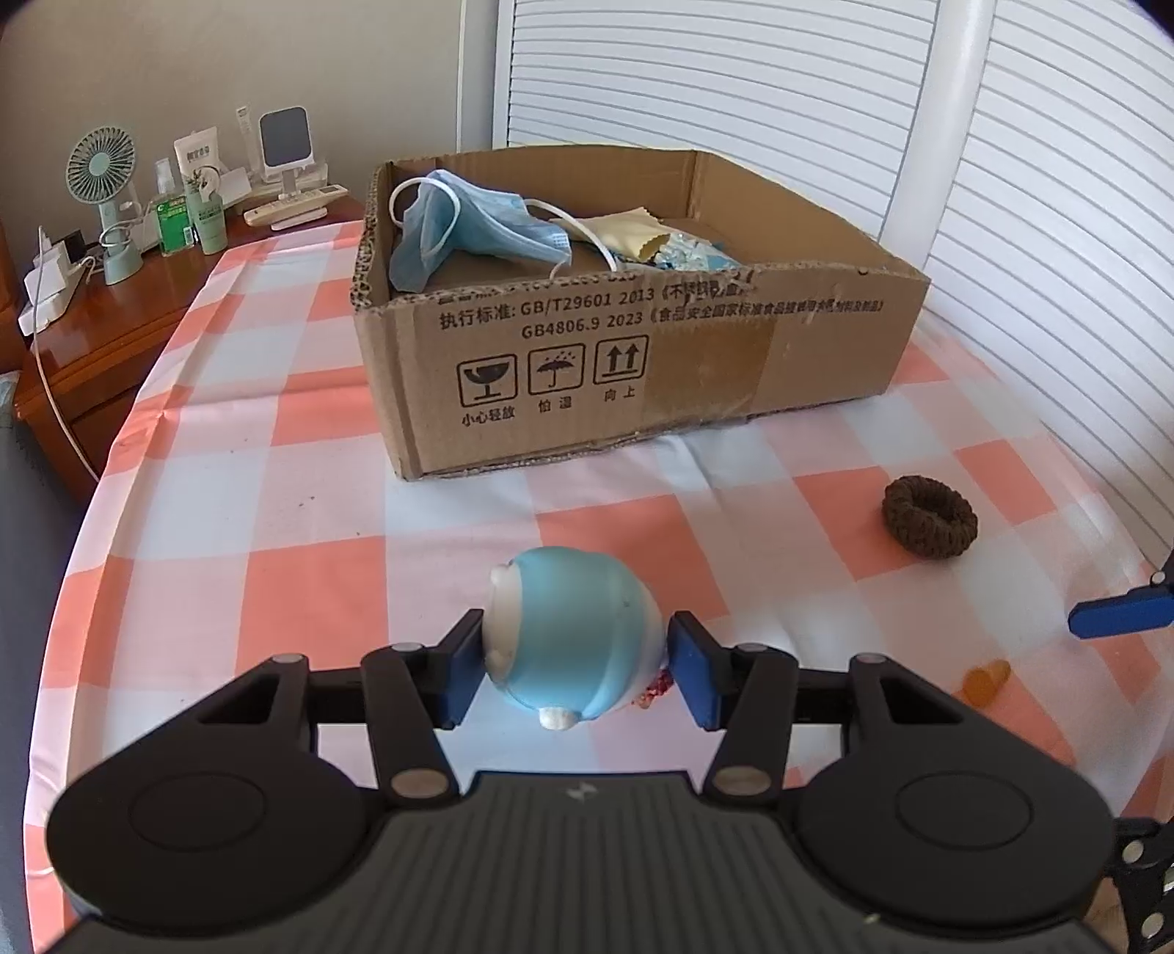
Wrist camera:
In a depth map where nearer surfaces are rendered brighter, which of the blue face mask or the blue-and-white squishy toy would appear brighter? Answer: the blue-and-white squishy toy
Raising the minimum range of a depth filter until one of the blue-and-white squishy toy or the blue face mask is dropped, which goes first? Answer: the blue-and-white squishy toy
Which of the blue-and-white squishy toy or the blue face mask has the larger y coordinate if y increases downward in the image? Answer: the blue-and-white squishy toy
